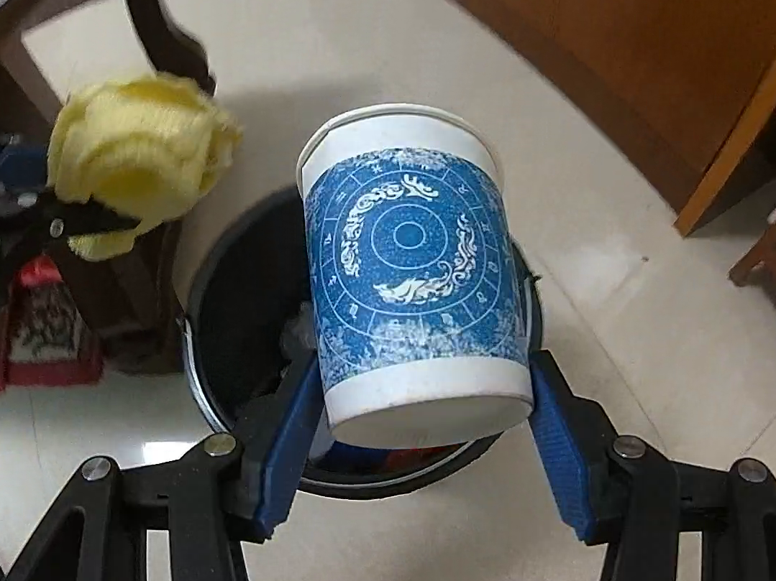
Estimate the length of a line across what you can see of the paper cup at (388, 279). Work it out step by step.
Actual span ≈ 5.3 cm
Opposite edges: (311, 288), (516, 266)
Span in the image = √((516 − 311)² + (288 − 266)²) = 206 px
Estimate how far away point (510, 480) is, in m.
0.43
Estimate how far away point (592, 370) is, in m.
0.50
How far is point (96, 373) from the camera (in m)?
0.38
